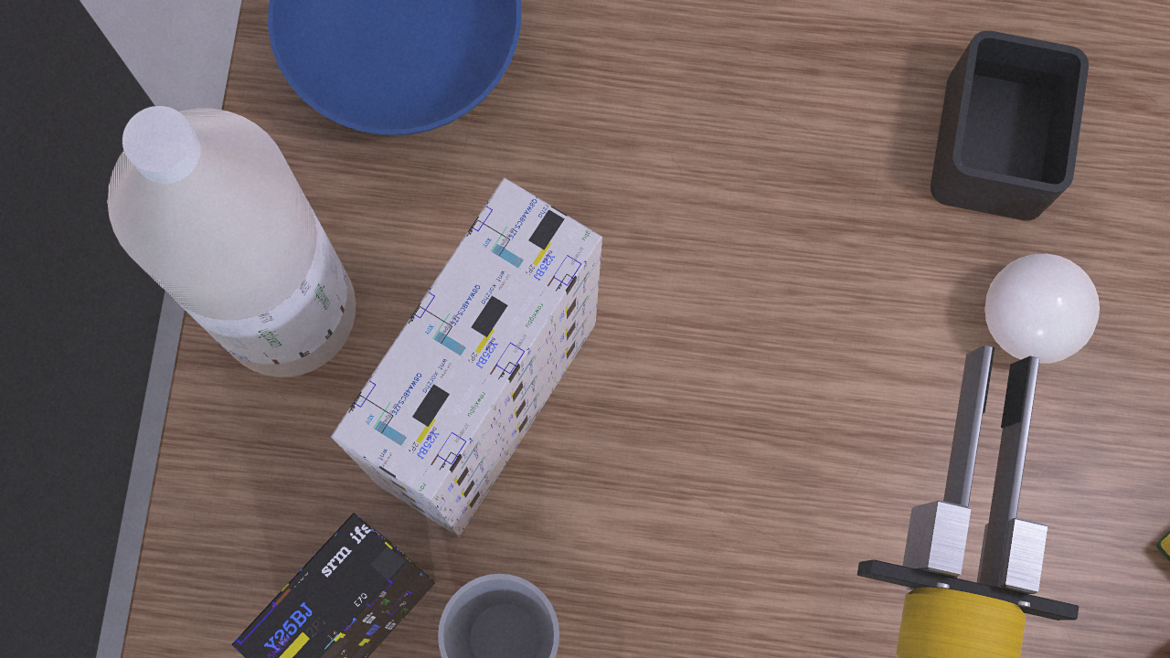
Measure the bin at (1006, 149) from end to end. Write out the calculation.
Actual span ≈ 11.0 cm
Endpoints: (996, 215), (1024, 38)
Span in the image = sqrt((1024 - 996)^2 + (215 - 38)^2) = 179 px
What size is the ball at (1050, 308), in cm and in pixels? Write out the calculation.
Actual span ≈ 6.5 cm
Endpoints: (984, 308), (1099, 308)
Span in the image = 1099 - 984 = 115 px
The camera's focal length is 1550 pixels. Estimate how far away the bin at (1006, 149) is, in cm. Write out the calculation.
Depth = focal length * actual span / span in the image = 1550 * 11.0 / 179 = 95.3 cm
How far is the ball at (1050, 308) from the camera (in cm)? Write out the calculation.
Depth = focal length * actual span / span in the image = 1550 * 6.5 / 115 = 87.6 cm
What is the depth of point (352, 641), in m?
0.812
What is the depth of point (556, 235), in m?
0.777
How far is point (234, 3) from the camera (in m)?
1.841
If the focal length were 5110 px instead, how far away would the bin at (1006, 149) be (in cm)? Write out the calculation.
Depth = focal length * actual span / span in the image = 5110 * 11.0 / 179 = 314.0 cm
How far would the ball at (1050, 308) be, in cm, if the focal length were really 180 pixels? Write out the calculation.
Depth = focal length * actual span / span in the image = 180 * 6.5 / 115 = 10.2 cm
